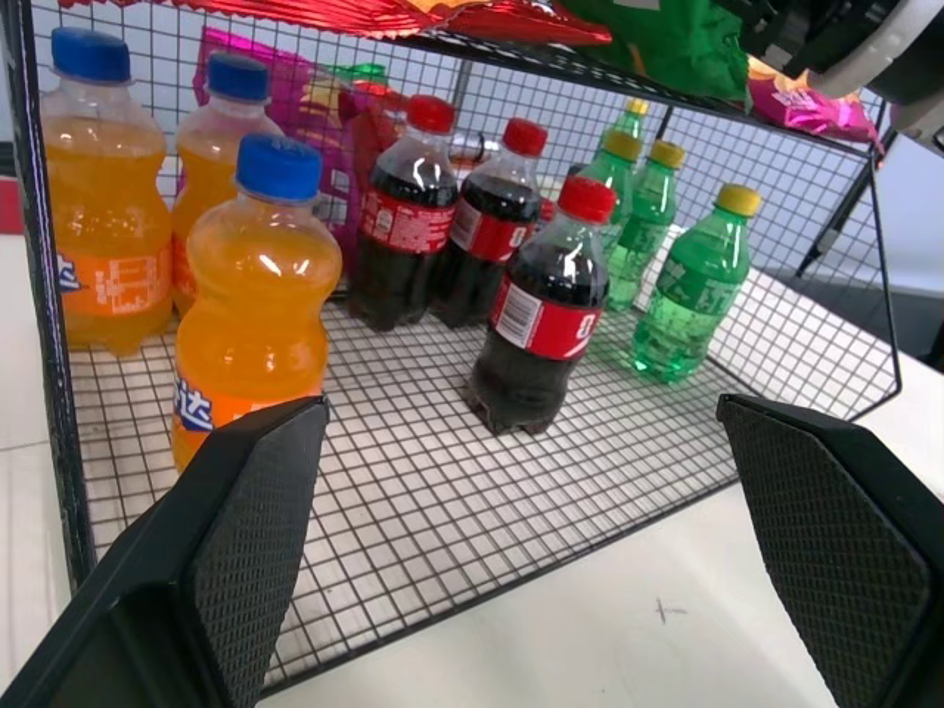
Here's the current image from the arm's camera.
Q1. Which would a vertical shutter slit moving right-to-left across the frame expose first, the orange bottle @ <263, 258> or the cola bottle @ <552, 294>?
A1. the cola bottle

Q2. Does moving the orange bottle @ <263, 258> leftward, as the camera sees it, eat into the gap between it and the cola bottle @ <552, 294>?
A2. no

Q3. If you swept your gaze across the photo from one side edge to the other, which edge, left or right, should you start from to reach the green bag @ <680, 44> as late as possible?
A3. left

